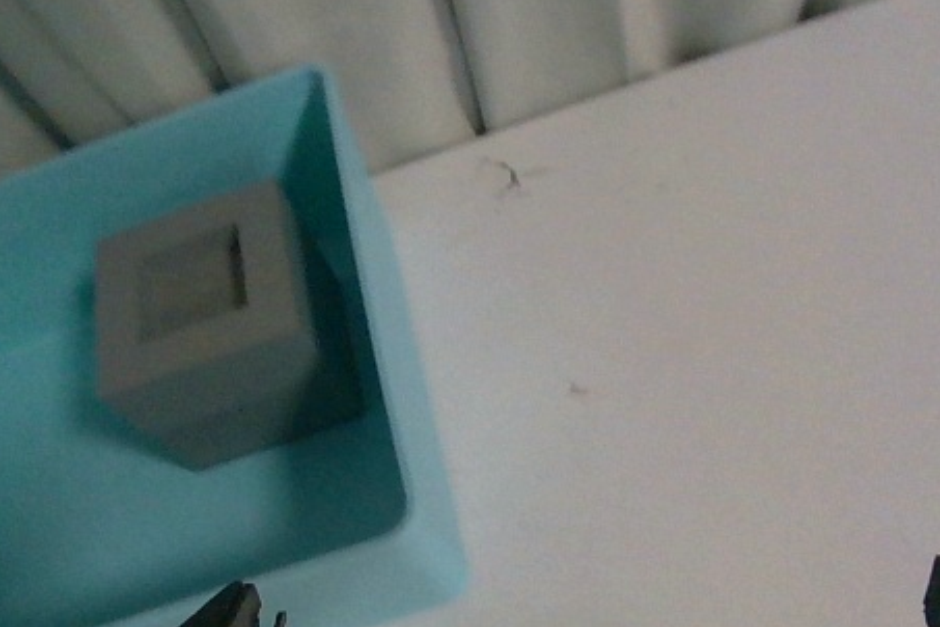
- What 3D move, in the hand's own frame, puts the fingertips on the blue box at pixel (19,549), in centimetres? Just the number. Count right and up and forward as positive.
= -25.0, -20.4, 24.9
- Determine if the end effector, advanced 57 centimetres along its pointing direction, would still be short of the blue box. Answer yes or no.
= no
